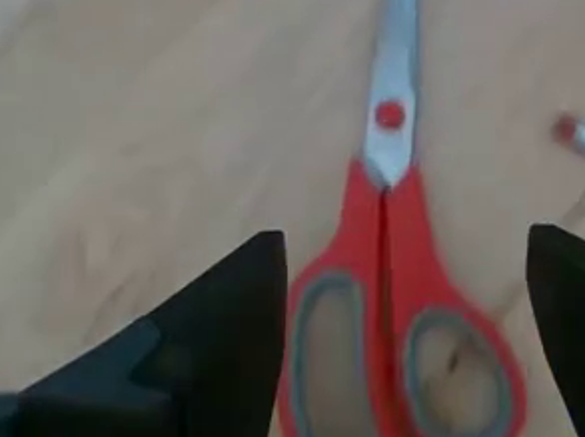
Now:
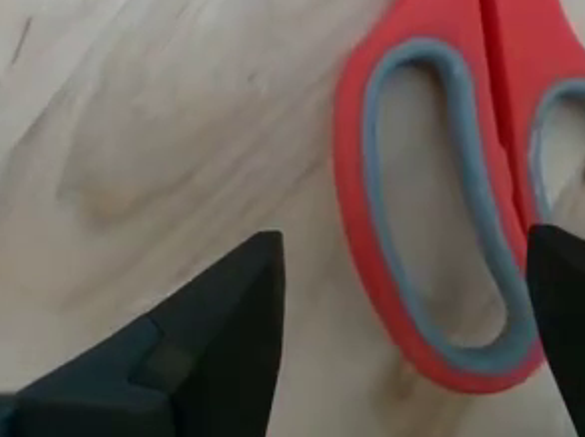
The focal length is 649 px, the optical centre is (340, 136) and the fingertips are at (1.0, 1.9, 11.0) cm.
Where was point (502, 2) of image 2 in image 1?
[390, 253]
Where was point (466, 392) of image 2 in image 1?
out of view
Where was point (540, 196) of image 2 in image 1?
[410, 382]
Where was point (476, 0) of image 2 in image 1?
[375, 250]
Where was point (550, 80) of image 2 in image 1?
[416, 303]
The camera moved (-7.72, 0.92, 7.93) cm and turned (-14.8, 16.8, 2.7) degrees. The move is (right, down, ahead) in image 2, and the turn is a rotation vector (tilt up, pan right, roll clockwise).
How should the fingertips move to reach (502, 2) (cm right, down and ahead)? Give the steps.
In image 1: (390, 253)
Lens distortion: small
With the camera's turn undone = (390, 253) rotated by (14.8, -16.8, -2.7) degrees = (198, 86)
Disparity in x = 198 - 502 = -304 px
Pixels from centre = 198 - 340 = -142 px
Depth = (focal length * move right - pixels from centre * move ahead) / disparity = (649 * (-7.72) - (-142) * 7.93) / (-304) = (-5010.28 - (-1126.06)) / (-304) = -3884.22 / (-304) = 12.8 cm
Right of the camera = (x - centre x) * depth / focal length = (502 - 340) * 12.8 / 649 = 3.2 cm
Down from the camera = (y - centre y) * depth / focal length = (2 - 136) * 12.8 / 649 = -2.6 cm
From the fingertips = (right, down, depth) - fingertips = (3.2, -2.6, 12.8) - (1.0, 1.9, 11.0) = (2.2, -4.5, 1.8) cm
Is that point where the fingertips would close? no
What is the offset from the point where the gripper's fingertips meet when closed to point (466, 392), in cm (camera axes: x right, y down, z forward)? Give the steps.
In image 1: out of view, so can't triangulate
Depth by eye: about 12.8 cm
Right of the camera = (x - centre x) * depth / focal length = (466 - 340) * 12.8 / 649 = 2.5 cm
Down from the camera = (y - centre y) * depth / focal length = (392 - 136) * 12.8 / 649 = 5.0 cm
From the fingertips = (right, down, depth) - fingertips = (2.5, 5.0, 12.8) - (1.0, 1.9, 11.0) = (1.5, 3.1, 1.8) cm
Is that point where the fingertips would close? no
